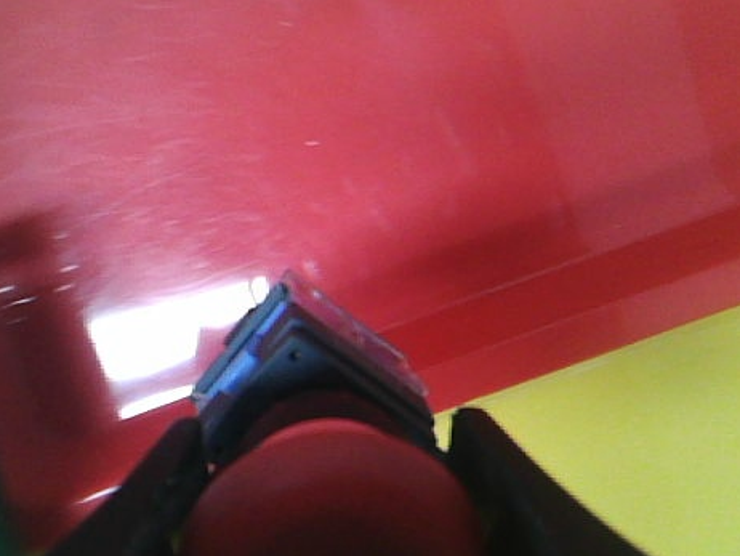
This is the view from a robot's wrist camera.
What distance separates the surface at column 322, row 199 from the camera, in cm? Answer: It's about 25.7 centimetres away.
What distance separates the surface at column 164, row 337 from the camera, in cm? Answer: It's about 25.6 centimetres away.
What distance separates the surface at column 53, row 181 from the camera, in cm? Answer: It's about 25.2 centimetres away.
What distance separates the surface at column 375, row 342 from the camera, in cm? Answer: It's about 13.1 centimetres away.
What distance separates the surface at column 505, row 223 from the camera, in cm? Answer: It's about 26.1 centimetres away.
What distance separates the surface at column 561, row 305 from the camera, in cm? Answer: It's about 24.2 centimetres away.
